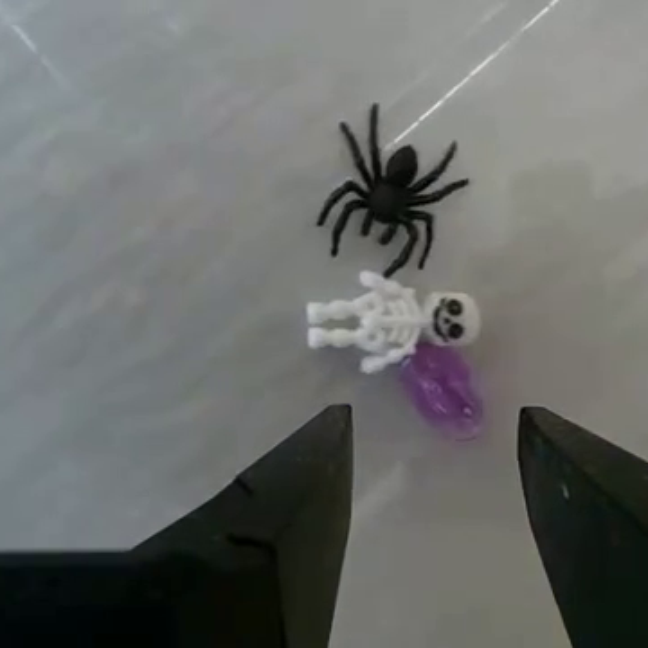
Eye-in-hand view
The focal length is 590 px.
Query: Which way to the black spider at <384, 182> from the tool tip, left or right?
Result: left
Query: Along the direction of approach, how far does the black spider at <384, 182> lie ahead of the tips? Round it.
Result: 0.03m
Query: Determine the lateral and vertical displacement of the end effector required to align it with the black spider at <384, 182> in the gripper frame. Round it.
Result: left 0.01m, then up 0.04m
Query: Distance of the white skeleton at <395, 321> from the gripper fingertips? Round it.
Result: 0.02m
